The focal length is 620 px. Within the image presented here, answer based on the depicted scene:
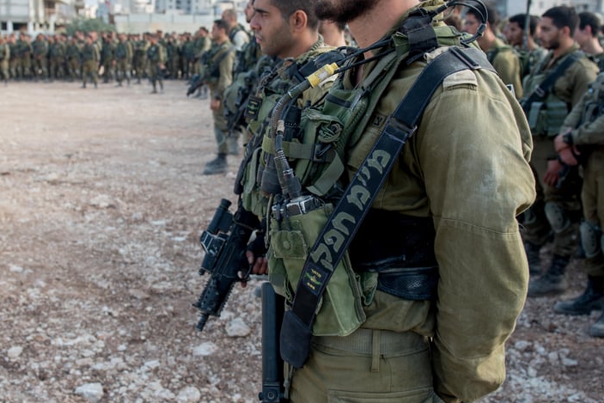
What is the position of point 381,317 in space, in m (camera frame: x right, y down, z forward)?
(0.18, 0.26, 1.47)

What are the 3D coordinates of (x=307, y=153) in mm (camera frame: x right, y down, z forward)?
(10, -116, 1497)

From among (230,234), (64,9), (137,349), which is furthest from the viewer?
(64,9)

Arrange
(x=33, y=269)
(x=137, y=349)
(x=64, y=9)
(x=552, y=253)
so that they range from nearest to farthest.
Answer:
(x=137, y=349), (x=33, y=269), (x=552, y=253), (x=64, y=9)

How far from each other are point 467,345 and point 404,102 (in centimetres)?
54

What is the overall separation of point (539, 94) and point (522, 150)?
3.86 meters

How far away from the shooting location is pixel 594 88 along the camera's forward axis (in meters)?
4.36

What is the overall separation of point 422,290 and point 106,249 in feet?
12.9

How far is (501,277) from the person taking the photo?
1346 mm

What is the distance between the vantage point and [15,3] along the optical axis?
4730 cm

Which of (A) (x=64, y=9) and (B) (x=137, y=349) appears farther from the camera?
(A) (x=64, y=9)

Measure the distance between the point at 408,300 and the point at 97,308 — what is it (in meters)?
2.95

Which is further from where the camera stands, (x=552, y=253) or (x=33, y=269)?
(x=552, y=253)

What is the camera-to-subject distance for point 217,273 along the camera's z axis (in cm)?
235

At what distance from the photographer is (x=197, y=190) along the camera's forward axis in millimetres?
6856

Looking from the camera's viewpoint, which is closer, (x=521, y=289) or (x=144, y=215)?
(x=521, y=289)

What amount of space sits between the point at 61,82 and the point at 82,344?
2063 cm

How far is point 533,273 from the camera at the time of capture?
525cm

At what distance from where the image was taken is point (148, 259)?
4.80m

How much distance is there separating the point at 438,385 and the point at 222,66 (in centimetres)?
727

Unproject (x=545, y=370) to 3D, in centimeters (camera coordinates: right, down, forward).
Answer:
(133, 93, 368)

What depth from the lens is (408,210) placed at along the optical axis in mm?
1471

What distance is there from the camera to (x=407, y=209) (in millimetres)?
1469
